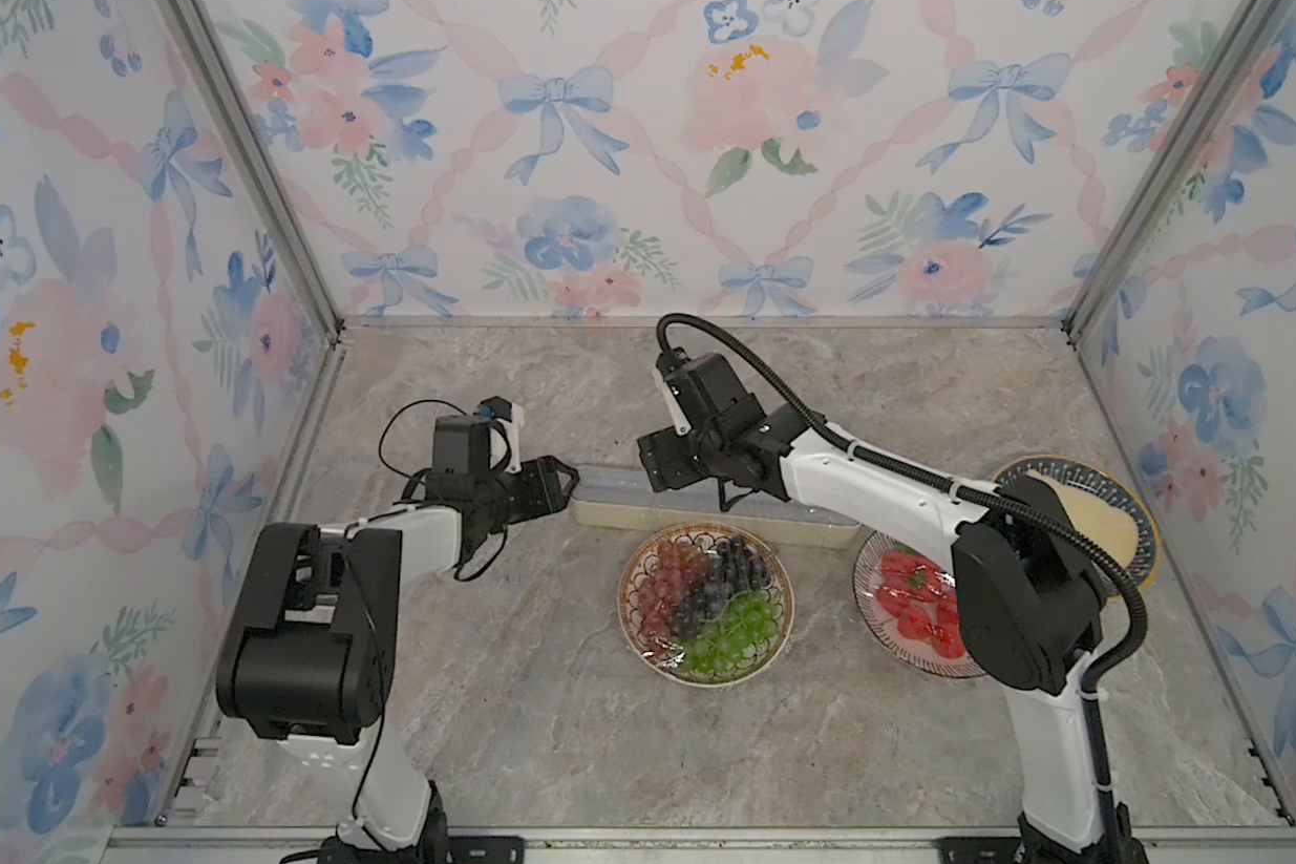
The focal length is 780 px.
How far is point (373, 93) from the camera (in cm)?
97.4
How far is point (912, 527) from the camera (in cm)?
59.0
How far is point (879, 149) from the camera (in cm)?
104.8
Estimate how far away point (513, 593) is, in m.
0.952
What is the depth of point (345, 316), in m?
1.271
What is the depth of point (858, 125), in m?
1.021
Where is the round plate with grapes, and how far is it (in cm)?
(708, 583), 89.6 cm
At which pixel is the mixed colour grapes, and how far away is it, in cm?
(686, 585), 92.6 cm
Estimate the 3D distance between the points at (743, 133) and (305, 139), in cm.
57.1
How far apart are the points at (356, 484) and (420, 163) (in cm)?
44.0
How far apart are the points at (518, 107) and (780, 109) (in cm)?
33.4
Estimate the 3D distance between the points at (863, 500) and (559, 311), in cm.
74.8
